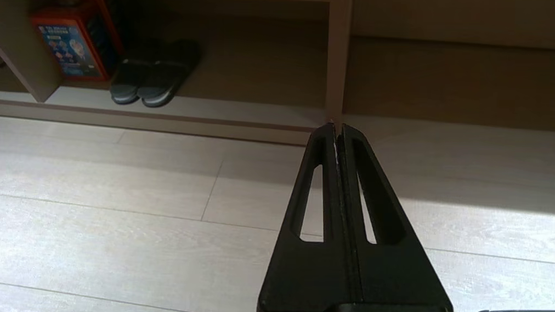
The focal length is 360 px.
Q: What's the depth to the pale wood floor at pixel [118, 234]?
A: about 84.4cm
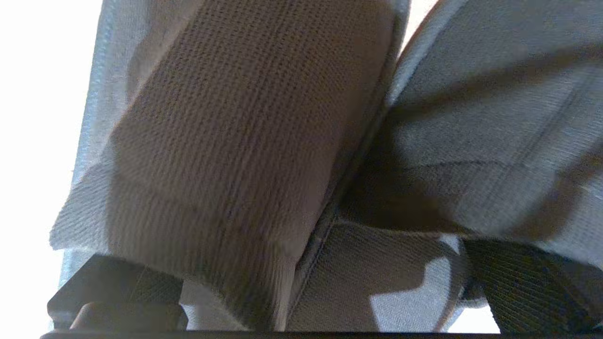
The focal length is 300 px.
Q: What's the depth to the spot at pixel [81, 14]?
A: about 10.4cm
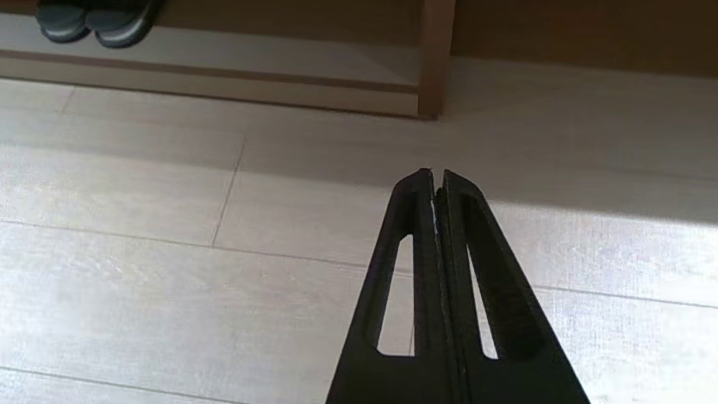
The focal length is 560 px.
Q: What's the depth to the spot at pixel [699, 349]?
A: about 67.7cm
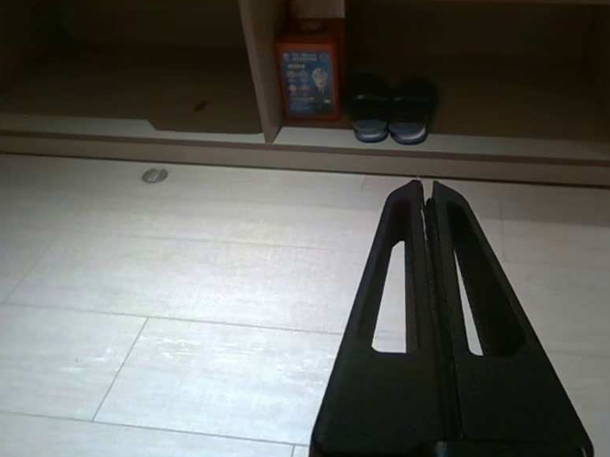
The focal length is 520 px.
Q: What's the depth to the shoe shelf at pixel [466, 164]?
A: about 112.5cm
